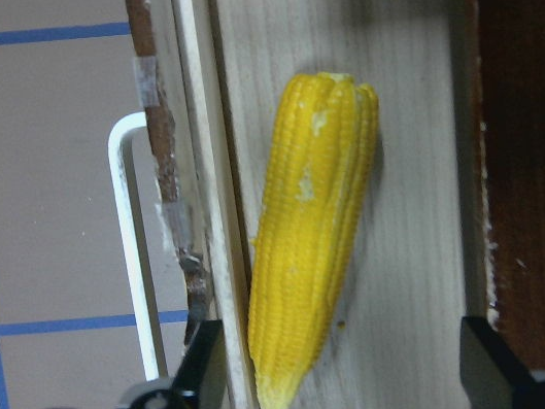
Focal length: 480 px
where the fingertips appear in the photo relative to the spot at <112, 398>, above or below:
Above
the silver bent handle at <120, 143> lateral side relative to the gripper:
Left
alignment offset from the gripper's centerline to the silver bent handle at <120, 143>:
10.8 centimetres left / 5.8 centimetres up
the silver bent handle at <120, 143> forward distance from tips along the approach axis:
9.5 centimetres
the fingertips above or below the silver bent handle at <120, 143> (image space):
Below
